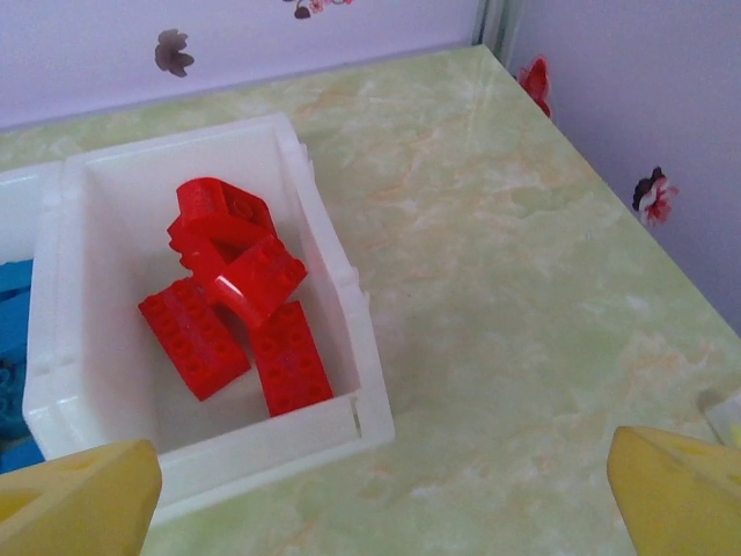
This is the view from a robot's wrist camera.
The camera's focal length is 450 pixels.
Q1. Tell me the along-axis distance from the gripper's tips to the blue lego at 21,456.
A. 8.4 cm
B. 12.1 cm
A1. A

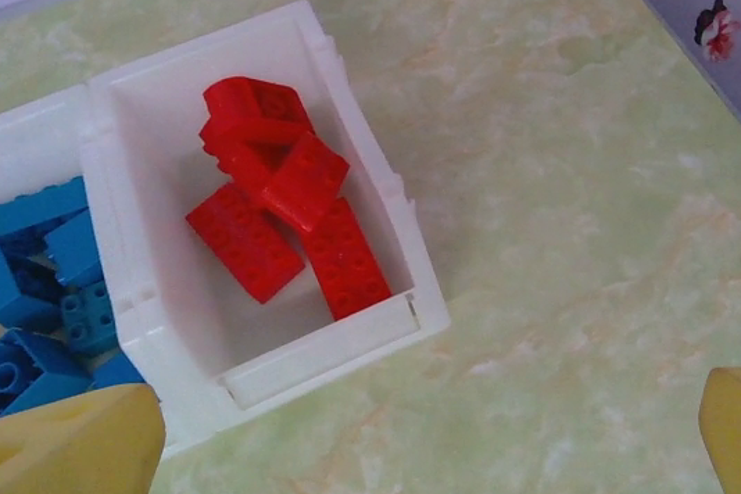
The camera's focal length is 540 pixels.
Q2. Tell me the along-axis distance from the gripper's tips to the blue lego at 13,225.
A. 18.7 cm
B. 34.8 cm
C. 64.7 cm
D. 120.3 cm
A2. A

